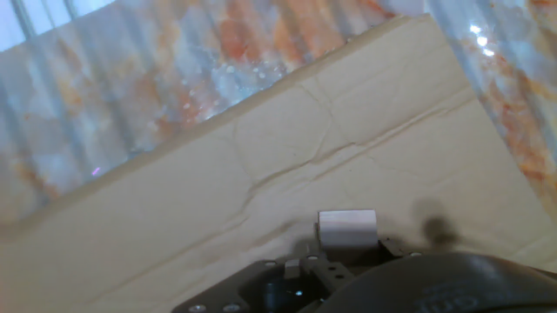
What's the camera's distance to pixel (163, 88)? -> 14.3 inches, roughly.
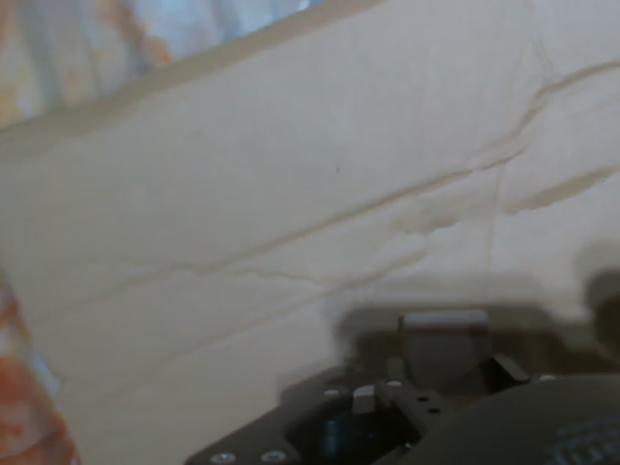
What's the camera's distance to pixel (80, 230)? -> 11.0 inches, roughly.
